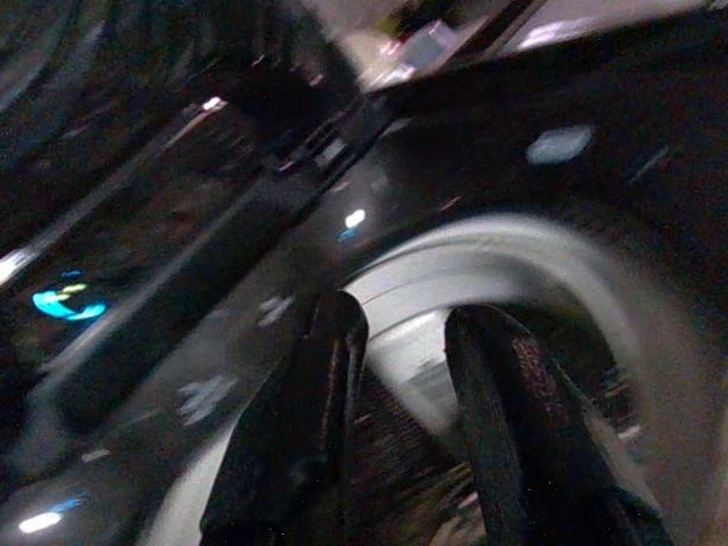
camera distance difference the spot at (x=596, y=265) vs the spot at (x=294, y=410) (cm):
28.2
sensor-to-spot at (x=325, y=331) distance (cm):
8.4
the spot at (x=319, y=440) compared to the spot at (x=488, y=328), nearer:
spot at (x=319, y=440)
est. distance the spot at (x=317, y=394) to the spot at (x=596, y=265) (cm):
33.4
real distance the spot at (x=488, y=328) to the spot at (x=510, y=365) (cm):
1.2
the spot at (x=510, y=365) z distance from camera (cm):
7.5
the spot at (x=317, y=394) range from camera (cm):
6.9
